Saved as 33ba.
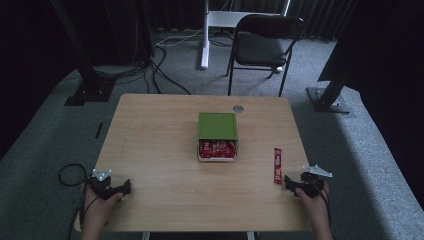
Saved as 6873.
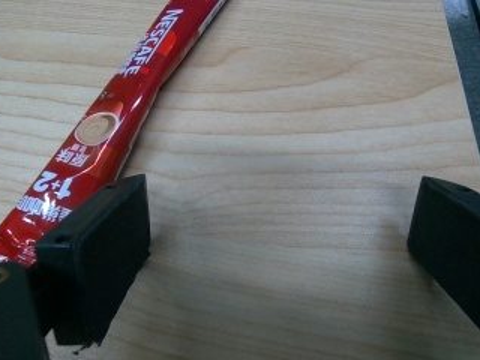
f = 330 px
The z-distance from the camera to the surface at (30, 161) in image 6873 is 12 cm.
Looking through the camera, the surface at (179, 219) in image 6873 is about 11 cm away.
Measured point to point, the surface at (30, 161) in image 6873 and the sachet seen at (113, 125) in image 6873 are 4 cm apart.
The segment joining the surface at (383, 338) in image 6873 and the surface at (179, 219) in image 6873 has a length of 7 cm.
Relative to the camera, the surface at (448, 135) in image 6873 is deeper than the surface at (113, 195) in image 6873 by 4 cm.
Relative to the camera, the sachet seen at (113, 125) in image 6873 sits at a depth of 11 cm.
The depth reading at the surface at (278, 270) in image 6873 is 10 cm.
